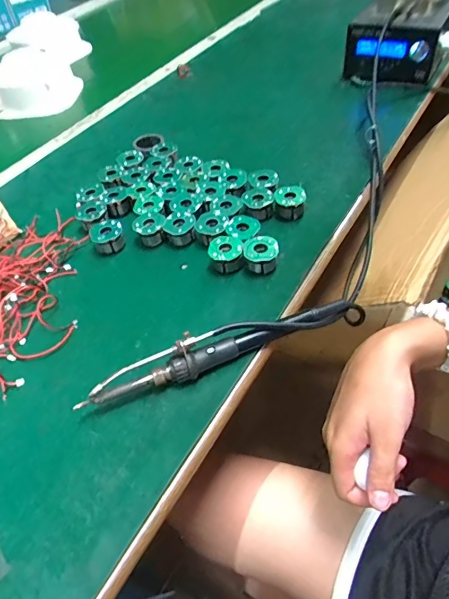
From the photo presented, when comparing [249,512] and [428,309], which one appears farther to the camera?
[249,512]

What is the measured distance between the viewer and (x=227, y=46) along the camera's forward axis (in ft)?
2.631

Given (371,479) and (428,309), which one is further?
(428,309)

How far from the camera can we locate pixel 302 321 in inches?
12.79

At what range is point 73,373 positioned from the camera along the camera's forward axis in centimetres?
33.5

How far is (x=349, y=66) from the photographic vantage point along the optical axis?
25.93 inches

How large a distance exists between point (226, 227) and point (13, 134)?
529 mm

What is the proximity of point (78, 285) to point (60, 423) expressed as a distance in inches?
5.61

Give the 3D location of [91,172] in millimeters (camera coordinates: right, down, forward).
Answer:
(-160, -152, 505)

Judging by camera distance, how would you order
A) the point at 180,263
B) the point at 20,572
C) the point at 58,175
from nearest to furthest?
the point at 20,572
the point at 180,263
the point at 58,175

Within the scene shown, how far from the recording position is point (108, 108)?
66.4 cm

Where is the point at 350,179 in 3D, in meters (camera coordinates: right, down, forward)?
(0.138, -0.131, 0.460)

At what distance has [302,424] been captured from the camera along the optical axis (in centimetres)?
114.7

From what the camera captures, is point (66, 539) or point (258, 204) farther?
point (258, 204)

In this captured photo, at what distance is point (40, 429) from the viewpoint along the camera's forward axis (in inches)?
12.00

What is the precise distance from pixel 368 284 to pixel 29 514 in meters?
0.370

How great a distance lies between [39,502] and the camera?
10.59 inches

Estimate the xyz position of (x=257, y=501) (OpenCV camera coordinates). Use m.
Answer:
(0.033, 0.202, 0.422)

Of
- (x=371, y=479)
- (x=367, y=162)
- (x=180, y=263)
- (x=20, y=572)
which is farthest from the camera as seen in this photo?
(x=367, y=162)

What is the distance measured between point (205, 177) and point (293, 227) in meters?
0.116

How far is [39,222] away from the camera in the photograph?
1.579 feet

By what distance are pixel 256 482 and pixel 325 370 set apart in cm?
71.6

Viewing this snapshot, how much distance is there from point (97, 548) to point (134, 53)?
1.647m
